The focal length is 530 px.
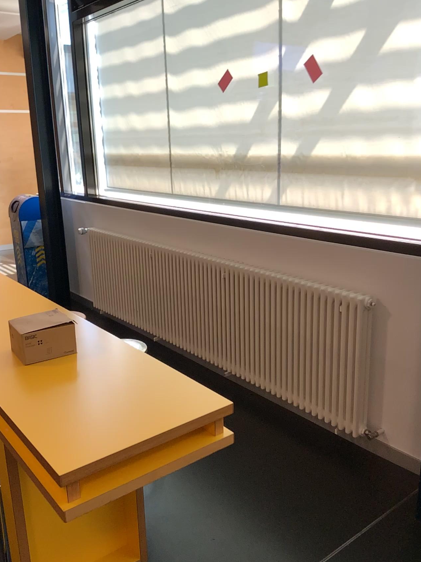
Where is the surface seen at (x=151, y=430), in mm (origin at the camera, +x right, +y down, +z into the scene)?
(-148, 374, 1321)

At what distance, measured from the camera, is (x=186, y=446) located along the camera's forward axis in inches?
54.8

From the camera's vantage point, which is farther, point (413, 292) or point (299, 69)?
point (299, 69)

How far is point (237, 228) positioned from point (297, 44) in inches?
43.2

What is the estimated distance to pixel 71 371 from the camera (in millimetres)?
1656

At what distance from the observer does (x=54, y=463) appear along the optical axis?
3.94 ft

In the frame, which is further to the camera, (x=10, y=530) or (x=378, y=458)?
(x=378, y=458)

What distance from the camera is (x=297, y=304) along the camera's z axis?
2.88 m

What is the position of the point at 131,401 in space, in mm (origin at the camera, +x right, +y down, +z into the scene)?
(-220, 335, 1474)

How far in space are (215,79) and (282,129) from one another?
61cm

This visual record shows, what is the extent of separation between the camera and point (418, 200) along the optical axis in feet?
8.53

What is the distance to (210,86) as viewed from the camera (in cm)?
341

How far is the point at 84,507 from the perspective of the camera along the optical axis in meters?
1.60

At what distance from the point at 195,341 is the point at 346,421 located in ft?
4.32

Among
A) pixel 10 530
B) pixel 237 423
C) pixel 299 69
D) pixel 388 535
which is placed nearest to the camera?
pixel 10 530

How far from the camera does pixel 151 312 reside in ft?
13.7

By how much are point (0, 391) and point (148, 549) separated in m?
1.02

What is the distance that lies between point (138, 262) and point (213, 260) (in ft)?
3.04

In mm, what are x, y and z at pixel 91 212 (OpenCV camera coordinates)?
(-1053, -602, 4684)

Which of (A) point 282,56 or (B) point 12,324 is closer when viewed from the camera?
(B) point 12,324

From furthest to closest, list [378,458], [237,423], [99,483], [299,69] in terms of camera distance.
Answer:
1. [237,423]
2. [299,69]
3. [378,458]
4. [99,483]

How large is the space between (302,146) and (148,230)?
1.53 m

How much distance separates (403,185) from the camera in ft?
8.72
